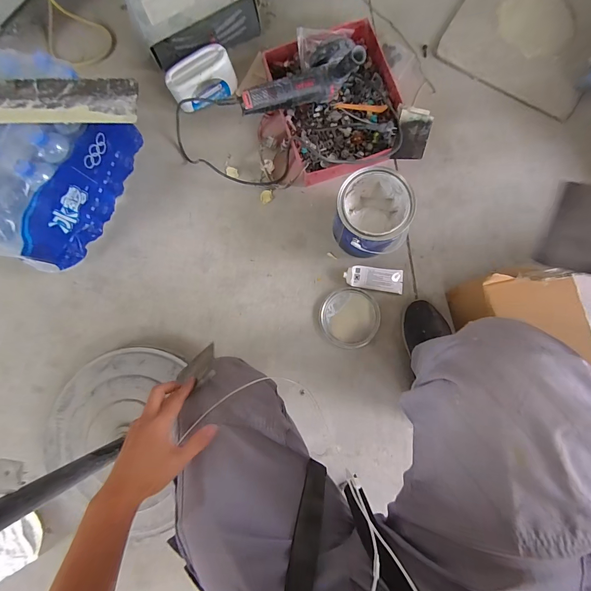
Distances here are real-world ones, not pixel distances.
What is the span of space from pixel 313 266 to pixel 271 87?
0.401 meters

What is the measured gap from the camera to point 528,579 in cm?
25.8

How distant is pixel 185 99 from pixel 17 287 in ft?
1.960

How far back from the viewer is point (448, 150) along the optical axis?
77.6 cm

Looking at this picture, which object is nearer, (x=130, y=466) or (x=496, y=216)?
(x=130, y=466)

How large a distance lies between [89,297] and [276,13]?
883mm

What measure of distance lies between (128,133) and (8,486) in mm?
709

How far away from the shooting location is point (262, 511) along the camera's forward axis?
385 mm

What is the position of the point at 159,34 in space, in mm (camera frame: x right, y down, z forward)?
(-300, -577, 696)

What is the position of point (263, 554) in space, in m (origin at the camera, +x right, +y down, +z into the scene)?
(-0.038, 0.303, 0.369)

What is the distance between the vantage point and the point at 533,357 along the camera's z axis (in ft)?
0.830

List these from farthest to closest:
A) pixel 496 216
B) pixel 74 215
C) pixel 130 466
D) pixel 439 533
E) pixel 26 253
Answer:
1. pixel 496 216
2. pixel 74 215
3. pixel 26 253
4. pixel 130 466
5. pixel 439 533

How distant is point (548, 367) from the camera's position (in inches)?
9.71

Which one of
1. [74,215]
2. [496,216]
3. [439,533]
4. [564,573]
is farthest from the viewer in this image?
[496,216]

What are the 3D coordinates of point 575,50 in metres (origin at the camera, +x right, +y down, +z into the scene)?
(0.687, -0.602, 0.775)

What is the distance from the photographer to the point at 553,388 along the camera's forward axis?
9.36 inches

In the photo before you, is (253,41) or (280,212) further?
(253,41)

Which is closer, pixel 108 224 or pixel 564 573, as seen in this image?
pixel 564 573

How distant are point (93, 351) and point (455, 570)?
0.796 meters

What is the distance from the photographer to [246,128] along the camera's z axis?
0.800 metres

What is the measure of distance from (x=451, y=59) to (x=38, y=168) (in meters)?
0.966

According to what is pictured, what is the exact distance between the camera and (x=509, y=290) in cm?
58.7

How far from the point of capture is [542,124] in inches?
30.35
